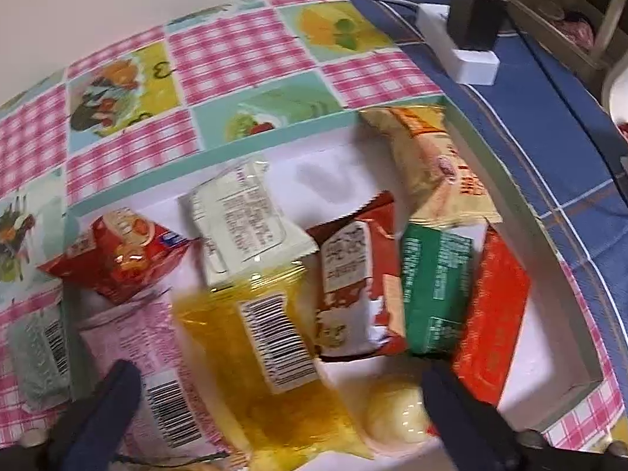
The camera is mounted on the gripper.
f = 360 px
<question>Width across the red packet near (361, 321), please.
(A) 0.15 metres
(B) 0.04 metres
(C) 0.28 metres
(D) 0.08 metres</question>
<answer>B</answer>
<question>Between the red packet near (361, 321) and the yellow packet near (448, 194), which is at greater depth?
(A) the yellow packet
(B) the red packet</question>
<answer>A</answer>
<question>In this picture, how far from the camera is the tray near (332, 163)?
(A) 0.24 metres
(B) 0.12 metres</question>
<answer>A</answer>
